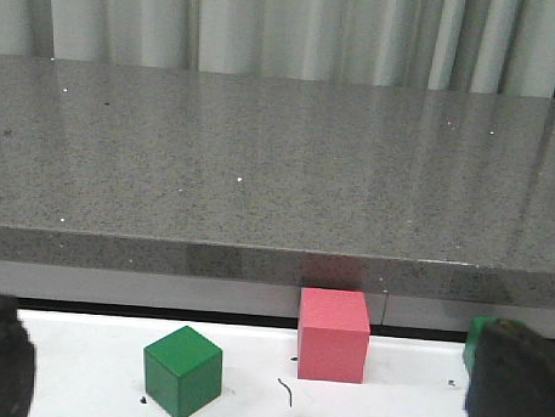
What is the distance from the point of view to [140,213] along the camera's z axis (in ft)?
1.981

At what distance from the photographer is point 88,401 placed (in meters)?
0.499

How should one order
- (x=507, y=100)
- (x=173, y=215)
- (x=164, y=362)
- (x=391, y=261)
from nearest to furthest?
(x=164, y=362) < (x=391, y=261) < (x=173, y=215) < (x=507, y=100)

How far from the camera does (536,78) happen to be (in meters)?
1.121

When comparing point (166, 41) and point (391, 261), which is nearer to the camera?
point (391, 261)

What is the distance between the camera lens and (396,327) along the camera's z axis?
614mm

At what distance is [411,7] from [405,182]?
0.496 metres

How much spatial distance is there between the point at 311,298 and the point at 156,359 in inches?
6.02

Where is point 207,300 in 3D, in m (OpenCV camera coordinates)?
(-0.071, 0.094, 0.601)

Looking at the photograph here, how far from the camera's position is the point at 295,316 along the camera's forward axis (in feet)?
1.975

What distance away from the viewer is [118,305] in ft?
2.006

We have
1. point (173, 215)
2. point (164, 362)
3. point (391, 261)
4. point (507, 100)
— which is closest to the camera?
point (164, 362)

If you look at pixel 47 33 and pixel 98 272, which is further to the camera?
pixel 47 33

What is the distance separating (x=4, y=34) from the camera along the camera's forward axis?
111.1 centimetres

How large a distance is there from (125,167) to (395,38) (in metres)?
0.611

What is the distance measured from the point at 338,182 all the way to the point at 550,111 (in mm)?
537

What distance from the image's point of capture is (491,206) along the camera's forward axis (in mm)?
678

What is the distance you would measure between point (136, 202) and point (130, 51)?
1.930ft

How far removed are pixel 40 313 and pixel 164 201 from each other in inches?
6.58

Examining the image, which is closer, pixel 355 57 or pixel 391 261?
pixel 391 261

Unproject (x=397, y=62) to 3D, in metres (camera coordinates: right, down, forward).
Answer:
(0.223, -0.271, 1.118)

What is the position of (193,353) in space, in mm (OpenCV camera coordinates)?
(-69, 119, 489)

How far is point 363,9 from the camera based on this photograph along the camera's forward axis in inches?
43.03
